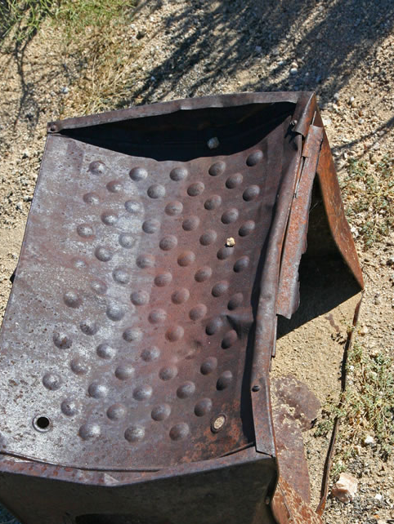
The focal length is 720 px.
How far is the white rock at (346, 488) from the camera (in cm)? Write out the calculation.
Opposite edges: (353, 476), (338, 500)
Real span ≈ 10.9 cm
Span in pixels = sqrt((353 - 338)^2 + (500 - 476)^2) = 28 px
Distance = focal length * real span / span in pixels = 720 * 10.9 / 28 = 280.3 cm
